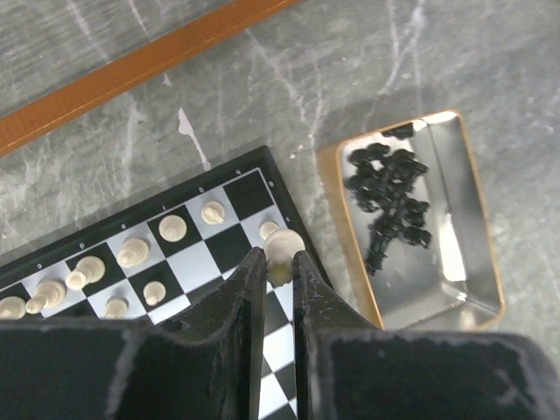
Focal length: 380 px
Would the spot at 238,80 be more than 15 cm from the camera in this shot? Yes or no? Yes
how far away is the spot at 24,66 from the camera in this shot
Answer in centimetres. 28.1
The spot at 340,111 or the spot at 556,138: which one is nearer the camera? spot at 340,111
Do you think the spot at 542,312 or the spot at 360,108 is closer to the camera? spot at 360,108
the depth at the spot at 432,270? Answer in centimetres. 36.2
What's the distance between the spot at 360,108 and the spot at 432,270? Answer in centimetres. 17.1
